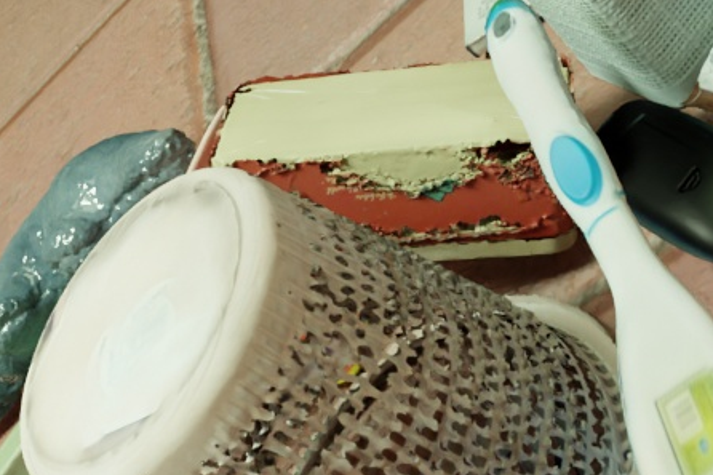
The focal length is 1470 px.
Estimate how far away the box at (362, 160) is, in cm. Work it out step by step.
Edge pixels: (191, 167), (528, 144)
True size ≈ 15.8 cm
Apparent size = sqrt((528 - 191)^2 + (167 - 144)^2) = 338 px
Distance from the camera = focal length * true size / apparent size = 1470 * 15.8 / 338 = 68.7 cm
